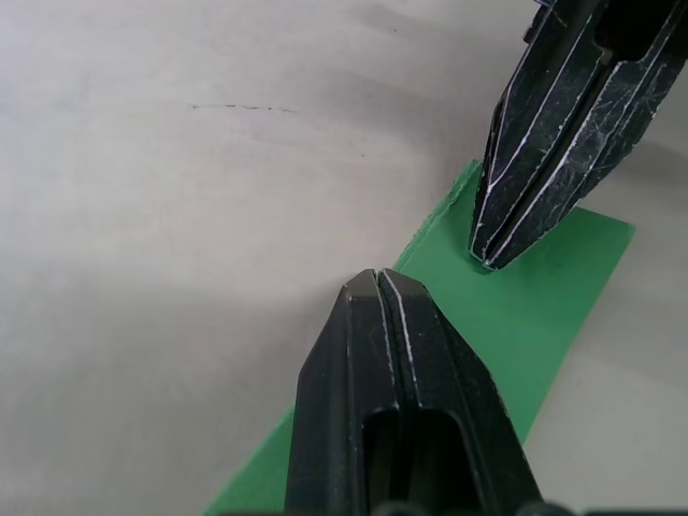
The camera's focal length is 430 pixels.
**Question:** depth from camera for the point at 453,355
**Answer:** 6.7 centimeters.

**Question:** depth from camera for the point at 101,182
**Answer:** 11.6 centimeters.

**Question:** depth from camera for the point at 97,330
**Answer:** 9.6 centimeters.

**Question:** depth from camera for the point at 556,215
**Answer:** 9.9 centimeters.

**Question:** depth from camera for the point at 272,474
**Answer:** 8.5 centimeters.

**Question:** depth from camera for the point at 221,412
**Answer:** 9.0 centimeters.

